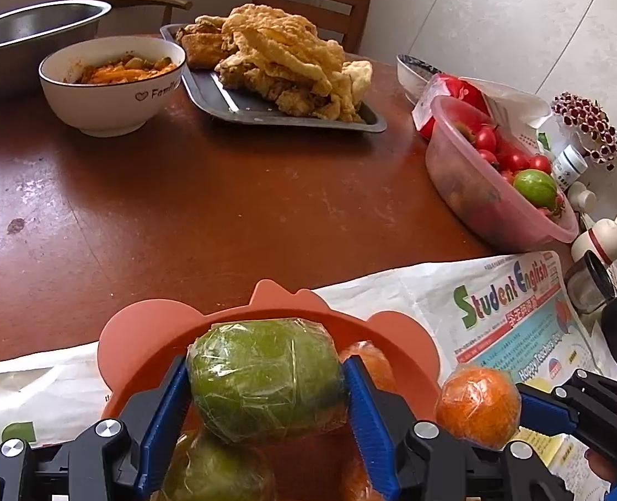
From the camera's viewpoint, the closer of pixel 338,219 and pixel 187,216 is pixel 187,216.
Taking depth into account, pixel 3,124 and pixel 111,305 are 22 cm apart.
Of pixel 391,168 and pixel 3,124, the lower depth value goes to pixel 3,124.
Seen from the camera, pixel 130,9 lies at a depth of 71 cm.
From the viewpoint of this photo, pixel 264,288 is 15 cm away.
